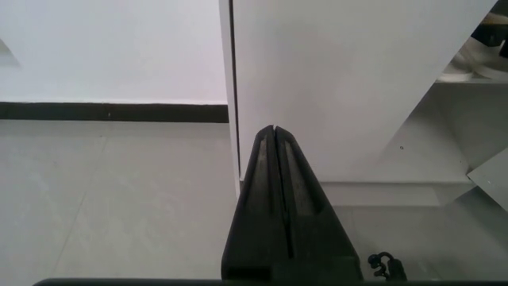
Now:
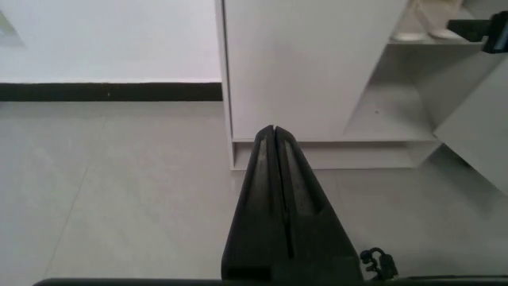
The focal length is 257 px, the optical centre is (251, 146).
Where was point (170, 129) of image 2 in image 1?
[173, 155]
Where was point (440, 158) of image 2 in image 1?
[472, 197]
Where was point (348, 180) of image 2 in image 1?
[367, 221]
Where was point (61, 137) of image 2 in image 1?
[58, 160]
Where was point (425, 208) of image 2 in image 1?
[454, 258]
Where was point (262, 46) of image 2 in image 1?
[275, 91]
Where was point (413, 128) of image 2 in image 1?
[446, 170]
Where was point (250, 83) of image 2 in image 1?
[260, 128]
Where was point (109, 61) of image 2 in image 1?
[109, 81]
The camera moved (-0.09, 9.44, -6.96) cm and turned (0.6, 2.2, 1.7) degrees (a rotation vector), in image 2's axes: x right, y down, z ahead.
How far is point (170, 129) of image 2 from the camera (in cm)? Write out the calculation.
Same point in image 1: (173, 155)
Lens distortion: small
Without the rotation = (173, 155) rotated by (-0.6, -2.2, -1.7) degrees = (162, 160)
Parallax in y = 160 − 129 = 31 px
Pixels from centre = 160 − 146 = 14 px
Depth = (focal length × move down − pixels from centre × move ahead) ÷ parallax = (257 × 9.44 − 14 × (-6.96)) ÷ 31 = (2426.08 − (-97.44)) ÷ 31 = 2523.52 ÷ 31 = 81.4 cm
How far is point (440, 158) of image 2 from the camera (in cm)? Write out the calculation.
Same point in image 1: (472, 197)
Lens distortion: small
Without the rotation = (472, 197) rotated by (-0.6, -2.2, -1.7) degrees = (457, 192)
Parallax in y = 192 − 158 = 34 px
Pixels from centre = 192 − 146 = 46 px
Depth = (focal length × move down − pixels from centre × move ahead) ÷ parallax = (257 × 9.44 − 46 × (-6.96)) ÷ 34 = (2426.08 − (-320.16)) ÷ 34 = 2746.24 ÷ 34 = 80.8 cm
